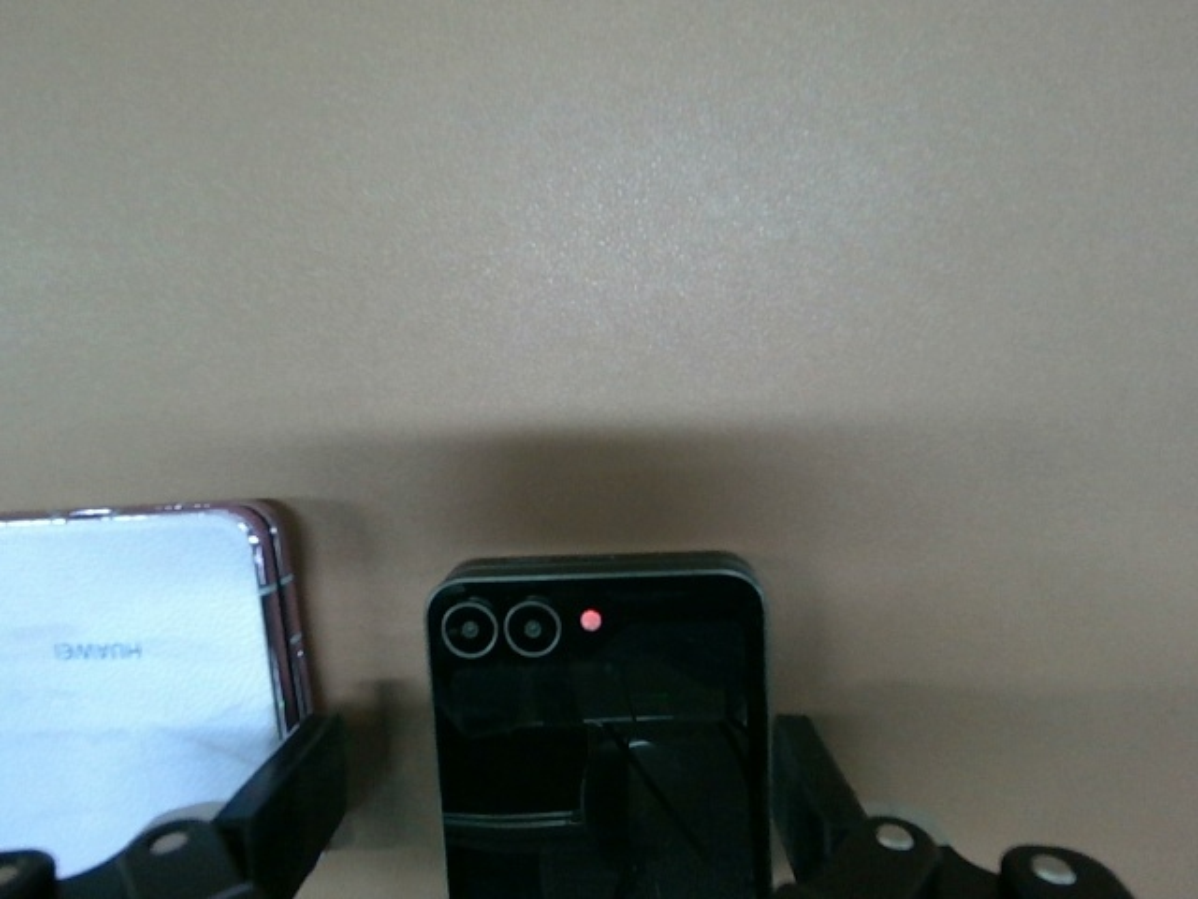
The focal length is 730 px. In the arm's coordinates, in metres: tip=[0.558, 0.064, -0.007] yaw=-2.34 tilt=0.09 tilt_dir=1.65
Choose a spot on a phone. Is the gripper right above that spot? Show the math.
Phone: at (601, 678)
Going straight down, the gripper lands at: (559, 732)
Offset right in the picture ≈ 0.012 m
Offset up in the picture ≈ 0.024 m
Picture right, in the arm's axes = (cos(yaw), sin(yaw)) = (cos(-2.34), sin(-2.34)) = (-0.696, -0.718)
Picture up, in the arm's axes = (-sin(yaw), cos(yaw)) = (0.718, -0.696)
Move = offset right · picture right + offset up · picture up = 0.012 · (-0.696, -0.718) + 0.024 · (0.718, -0.696) = (0.009, -0.025) m
Goal = tip + move = (0.558, 0.064) + (0.009, -0.025) = (0.567, 0.039) m
Length of the move = √(0.009² + (-0.025)²) = 0.027 m
Lined up (within 0.02 m)? 0.027 ≥ 0.02, so no
